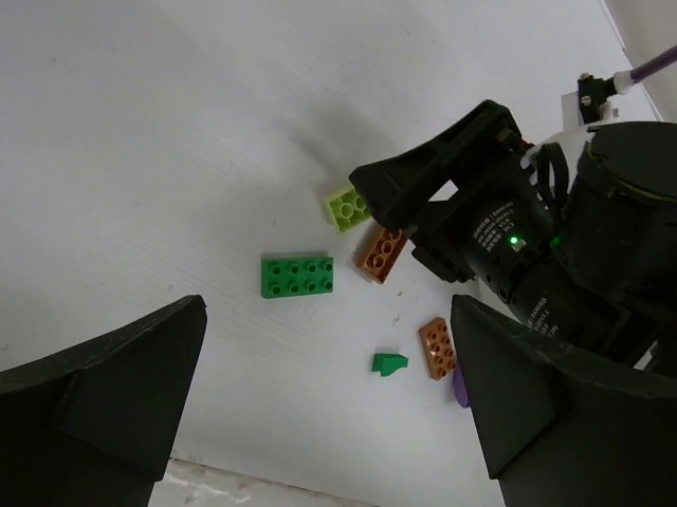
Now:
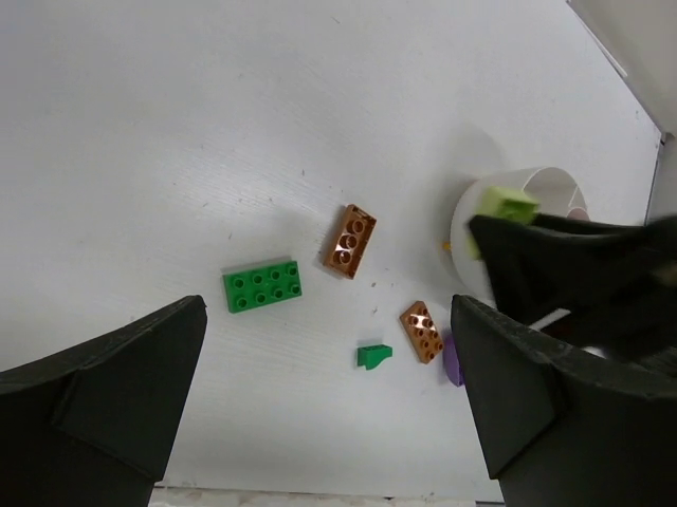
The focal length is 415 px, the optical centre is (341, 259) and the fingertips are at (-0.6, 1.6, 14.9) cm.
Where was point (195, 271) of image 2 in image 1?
[237, 252]
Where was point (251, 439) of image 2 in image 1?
[261, 427]
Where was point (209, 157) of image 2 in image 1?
[268, 143]
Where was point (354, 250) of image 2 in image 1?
[388, 256]
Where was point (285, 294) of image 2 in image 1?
[318, 288]
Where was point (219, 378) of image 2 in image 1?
[241, 361]
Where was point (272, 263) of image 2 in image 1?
[310, 256]
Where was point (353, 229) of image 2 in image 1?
[390, 236]
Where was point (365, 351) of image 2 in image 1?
[382, 357]
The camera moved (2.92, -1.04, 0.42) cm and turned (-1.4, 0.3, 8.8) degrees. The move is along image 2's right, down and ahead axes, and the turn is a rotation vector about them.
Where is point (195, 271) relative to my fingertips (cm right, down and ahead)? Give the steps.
Match in image 1: (237, 252)
Lens distortion: small
With the camera's turn undone = (237, 252) rotated by (1.4, -0.3, -8.8) degrees = (234, 258)
Parallax in x = 234 − 195 = 39 px
Pixels from centre = 234 − 341 = -107 px
Depth = (focal length × move right − pixels from centre × move ahead) / parallax = (415 × 2.92 − (-107) × 0.42) / 39 = (1211.8 − (-44.94)) / 39 = 1256.74 / 39 = 32.2 cm
Right of the camera = (x − centre x) × depth / focal length = (195 − 341) × 32.2 / 415 = -11.3 cm
Down from the camera = (y − centre y) × depth / focal length = (271 − 259) × 32.2 / 415 = 0.9 cm
Offset = (right, down, depth) − fingertips = (-11.3, 0.9, 32.2) − (-0.6, 1.6, 14.9) = (-10.7, -0.7, 17.3) cm
Would closing now pinch that exact spot? no
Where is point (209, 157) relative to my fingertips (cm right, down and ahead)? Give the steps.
Match in image 1: (268, 143)
Lens distortion: small
With the camera's turn undone = (268, 143) rotated by (1.4, -0.3, -8.8) degrees = (247, 145)
Parallax in x = 247 − 209 = 38 px
Pixels from centre = 247 − 341 = -94 px
Depth = (focal length × move right − pixels from centre × move ahead) / parallax = (415 × 2.92 − (-94) × 0.42) / 38 = (1211.8 − (-39.48)) / 38 = 1251.28 / 38 = 32.9 cm
Right of the camera = (x − centre x) × depth / focal length = (209 − 341) × 32.9 / 415 = -10.5 cm
Down from the camera = (y − centre y) × depth / focal length = (157 − 259) × 32.9 / 415 = -8.1 cm
Offset = (right, down, depth) − fingertips = (-10.5, -8.1, 32.9) − (-0.6, 1.6, 14.9) = (-9.9, -9.7, 18.0) cm
Would closing now pinch that exact spot? no
